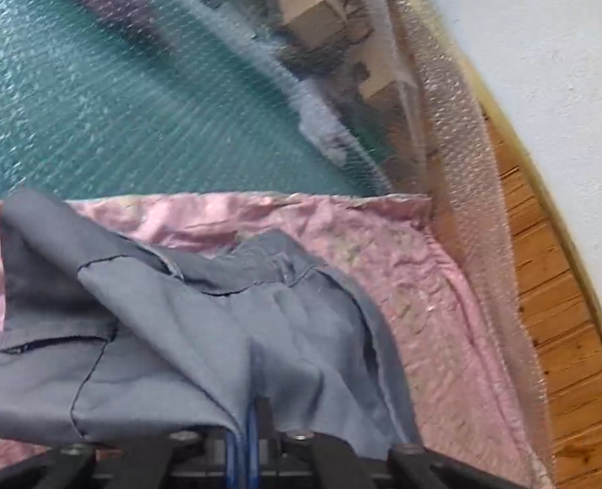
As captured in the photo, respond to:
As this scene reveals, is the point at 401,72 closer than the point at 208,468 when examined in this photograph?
No

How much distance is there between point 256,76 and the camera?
1.875ft

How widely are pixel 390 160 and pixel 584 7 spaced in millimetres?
412

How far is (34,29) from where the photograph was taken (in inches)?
13.11

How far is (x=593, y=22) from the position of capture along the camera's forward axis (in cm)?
61.4

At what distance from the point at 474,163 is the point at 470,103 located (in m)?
0.080

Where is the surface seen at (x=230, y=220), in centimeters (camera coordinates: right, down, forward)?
(-5.4, -1.9, 38.5)

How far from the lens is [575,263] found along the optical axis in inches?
26.90

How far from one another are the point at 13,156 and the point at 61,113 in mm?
65

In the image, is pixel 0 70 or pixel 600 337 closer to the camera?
pixel 0 70

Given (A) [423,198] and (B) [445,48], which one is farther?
(A) [423,198]

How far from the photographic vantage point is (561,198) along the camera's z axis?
690 mm

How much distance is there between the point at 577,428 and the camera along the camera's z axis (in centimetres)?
70.6

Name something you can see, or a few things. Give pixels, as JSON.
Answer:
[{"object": "grey garment", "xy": [171, 340]}]

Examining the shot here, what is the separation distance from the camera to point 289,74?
60.2 cm

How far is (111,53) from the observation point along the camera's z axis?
40.0cm

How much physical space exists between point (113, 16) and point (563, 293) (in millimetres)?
704

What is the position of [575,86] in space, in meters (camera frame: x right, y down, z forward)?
(0.420, -0.248, 0.650)
